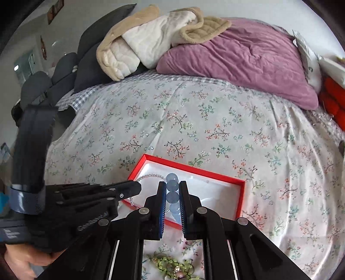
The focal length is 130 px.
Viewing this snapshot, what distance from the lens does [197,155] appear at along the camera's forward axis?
278mm

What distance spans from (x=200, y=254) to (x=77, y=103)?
34.40 inches

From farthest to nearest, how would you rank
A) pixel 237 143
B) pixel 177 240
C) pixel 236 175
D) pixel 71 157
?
pixel 71 157 → pixel 237 143 → pixel 236 175 → pixel 177 240

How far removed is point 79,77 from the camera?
0.637 m

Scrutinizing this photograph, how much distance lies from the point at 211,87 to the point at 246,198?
1.162 ft

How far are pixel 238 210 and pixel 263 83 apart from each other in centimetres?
51.1

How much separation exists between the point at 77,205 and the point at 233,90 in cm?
49.0

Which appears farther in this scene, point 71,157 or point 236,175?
point 71,157

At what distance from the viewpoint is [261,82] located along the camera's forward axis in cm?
39.7

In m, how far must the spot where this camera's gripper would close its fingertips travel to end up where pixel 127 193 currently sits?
0.062

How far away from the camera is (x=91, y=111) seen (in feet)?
1.586

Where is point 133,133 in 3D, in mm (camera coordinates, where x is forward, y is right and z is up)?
(335, -102, 47)

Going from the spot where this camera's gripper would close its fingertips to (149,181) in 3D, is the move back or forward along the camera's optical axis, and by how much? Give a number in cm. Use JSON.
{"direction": "forward", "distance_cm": 8.8}

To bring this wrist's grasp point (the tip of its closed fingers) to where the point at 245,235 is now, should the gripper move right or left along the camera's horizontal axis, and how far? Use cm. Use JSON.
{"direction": "right", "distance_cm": 3.7}

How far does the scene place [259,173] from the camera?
0.758ft

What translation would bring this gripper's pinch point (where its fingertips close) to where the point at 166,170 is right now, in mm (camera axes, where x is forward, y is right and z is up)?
(97, -12, 5)

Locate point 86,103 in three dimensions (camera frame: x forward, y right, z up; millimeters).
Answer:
(571, -469, 264)

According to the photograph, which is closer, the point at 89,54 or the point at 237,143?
the point at 237,143

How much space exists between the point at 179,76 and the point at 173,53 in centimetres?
13.5

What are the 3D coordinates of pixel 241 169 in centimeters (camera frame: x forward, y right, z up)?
(24.3, 13.8, -3.6)

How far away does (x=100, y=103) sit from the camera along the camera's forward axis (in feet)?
1.612

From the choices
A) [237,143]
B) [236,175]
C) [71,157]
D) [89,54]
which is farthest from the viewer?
[89,54]

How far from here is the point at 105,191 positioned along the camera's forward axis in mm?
130

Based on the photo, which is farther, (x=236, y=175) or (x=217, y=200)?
(x=236, y=175)

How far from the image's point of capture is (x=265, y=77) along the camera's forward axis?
0.387 meters

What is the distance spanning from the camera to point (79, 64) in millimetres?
637

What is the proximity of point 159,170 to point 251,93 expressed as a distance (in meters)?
0.416
